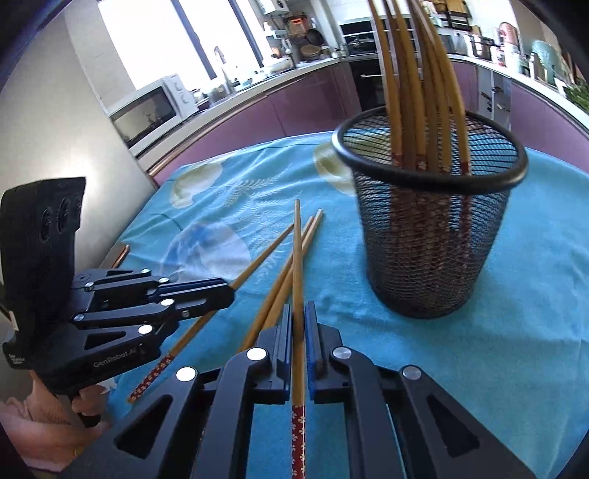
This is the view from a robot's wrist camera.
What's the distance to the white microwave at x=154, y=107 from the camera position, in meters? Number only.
0.632
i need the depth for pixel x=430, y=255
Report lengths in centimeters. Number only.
8.4
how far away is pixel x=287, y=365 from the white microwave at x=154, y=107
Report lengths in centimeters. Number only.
101.6
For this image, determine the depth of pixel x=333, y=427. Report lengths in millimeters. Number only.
95
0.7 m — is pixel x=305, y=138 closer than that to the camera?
yep
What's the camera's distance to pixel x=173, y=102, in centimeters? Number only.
67.9
